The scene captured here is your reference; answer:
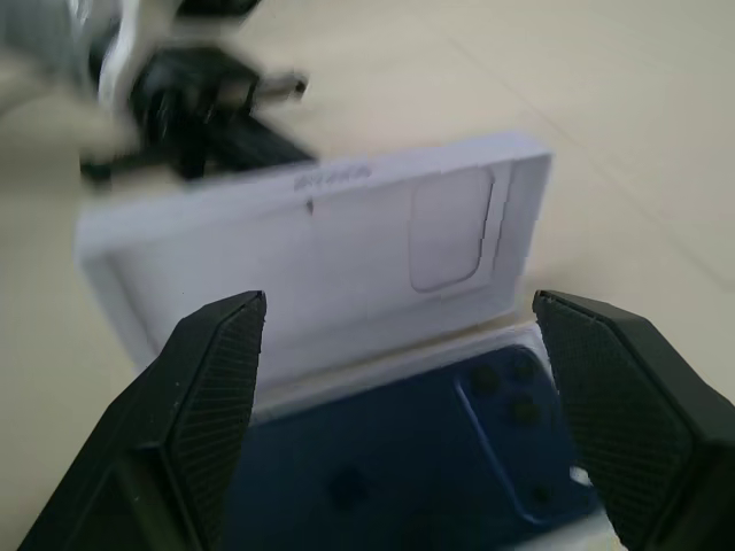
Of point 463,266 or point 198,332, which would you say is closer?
point 198,332

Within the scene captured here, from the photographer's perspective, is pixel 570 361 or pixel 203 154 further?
pixel 203 154

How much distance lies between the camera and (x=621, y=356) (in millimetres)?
70

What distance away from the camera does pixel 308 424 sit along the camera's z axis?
0.643 feet

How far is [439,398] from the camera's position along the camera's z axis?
20.3 centimetres

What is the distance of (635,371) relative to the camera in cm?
6.7

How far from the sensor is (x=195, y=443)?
6.3 cm

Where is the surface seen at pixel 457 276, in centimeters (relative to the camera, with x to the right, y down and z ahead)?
(4.7, 0.0, 22.2)

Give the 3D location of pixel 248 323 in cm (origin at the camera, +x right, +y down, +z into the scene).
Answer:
(-2.2, 0.9, 8.7)

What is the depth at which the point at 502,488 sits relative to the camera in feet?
0.598

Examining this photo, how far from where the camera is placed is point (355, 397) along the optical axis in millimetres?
203

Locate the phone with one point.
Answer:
(438, 436)

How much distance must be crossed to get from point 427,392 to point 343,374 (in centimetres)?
3.9

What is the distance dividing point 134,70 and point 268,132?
0.230ft

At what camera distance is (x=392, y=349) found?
220 millimetres

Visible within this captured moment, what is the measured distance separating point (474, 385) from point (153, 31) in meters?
0.221

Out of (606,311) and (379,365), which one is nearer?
(606,311)
